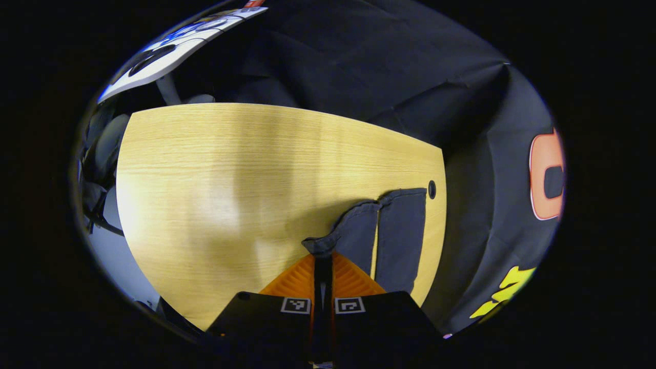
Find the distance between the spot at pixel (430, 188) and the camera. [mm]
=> I'd estimate 371 mm.
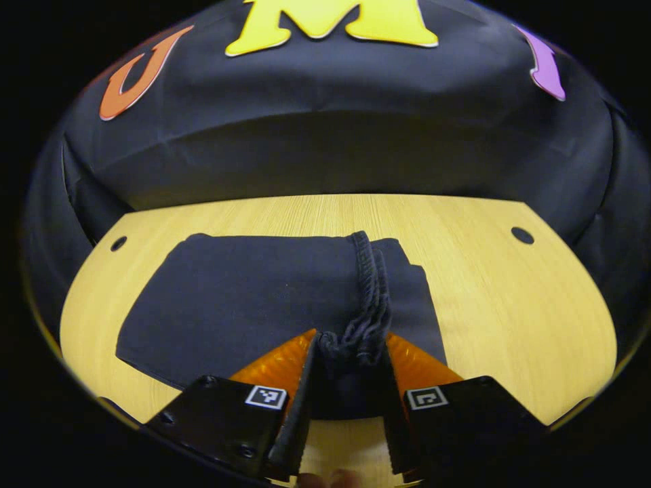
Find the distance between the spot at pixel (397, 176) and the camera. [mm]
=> I'd estimate 371 mm.
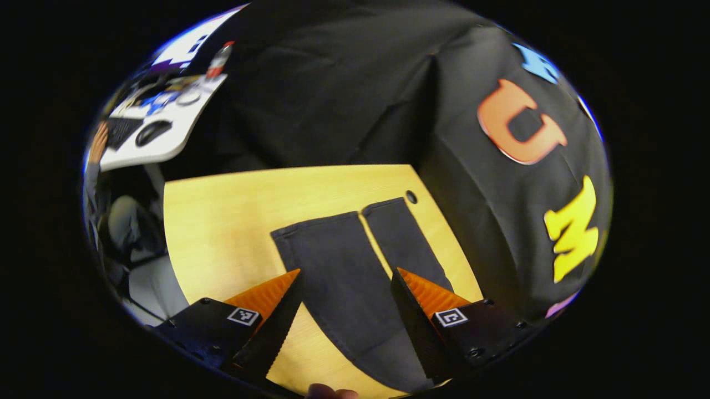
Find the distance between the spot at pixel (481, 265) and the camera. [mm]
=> I'd estimate 492 mm.
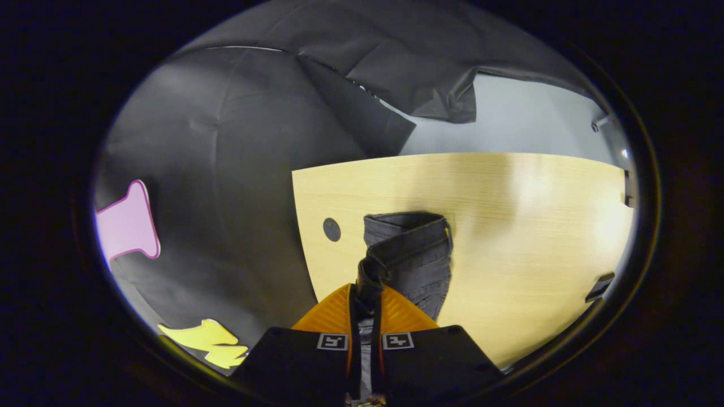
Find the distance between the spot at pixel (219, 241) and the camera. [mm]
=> I'd estimate 285 mm.
